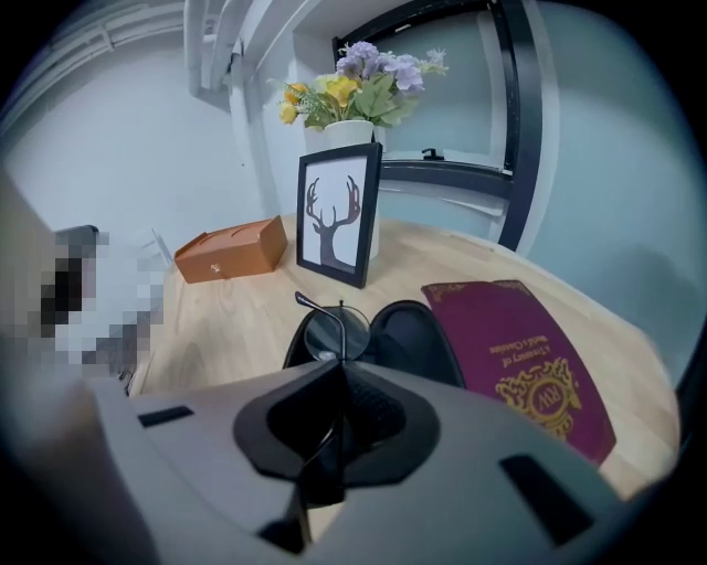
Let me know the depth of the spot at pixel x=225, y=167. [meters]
About 1.065 m.
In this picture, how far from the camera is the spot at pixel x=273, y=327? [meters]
About 0.209 m.
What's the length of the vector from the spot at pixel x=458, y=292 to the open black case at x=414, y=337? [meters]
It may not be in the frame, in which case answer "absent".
About 0.071 m.
